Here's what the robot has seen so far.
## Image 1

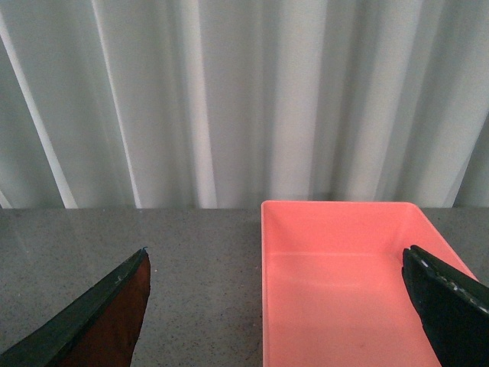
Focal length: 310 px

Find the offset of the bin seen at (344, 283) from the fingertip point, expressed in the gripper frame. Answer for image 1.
To land the fingertips on the bin seen at (344, 283), translate the gripper 147 mm right, 299 mm down and 259 mm forward.
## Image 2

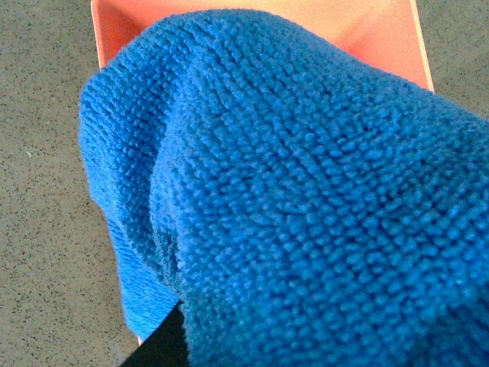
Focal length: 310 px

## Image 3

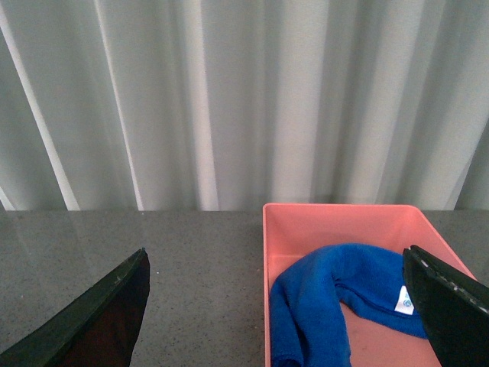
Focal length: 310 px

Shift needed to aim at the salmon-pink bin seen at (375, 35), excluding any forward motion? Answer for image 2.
To face the salmon-pink bin seen at (375, 35) head-on, the hand should translate 111 mm right and 52 mm up.
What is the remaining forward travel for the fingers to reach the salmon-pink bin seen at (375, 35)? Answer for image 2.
Along the tool axis, the salmon-pink bin seen at (375, 35) sits beyond the tool tip by 236 mm.
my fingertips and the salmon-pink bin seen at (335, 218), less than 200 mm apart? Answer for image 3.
no
